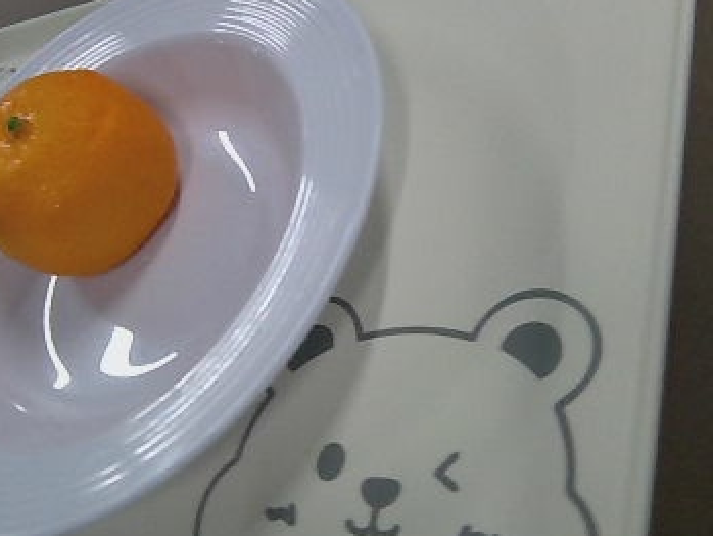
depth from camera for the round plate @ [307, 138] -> 0.299 m
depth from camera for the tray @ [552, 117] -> 0.284 m
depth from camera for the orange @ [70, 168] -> 0.308 m
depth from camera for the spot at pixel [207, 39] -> 0.346 m
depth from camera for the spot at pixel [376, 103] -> 0.289 m
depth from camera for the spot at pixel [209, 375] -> 0.271 m
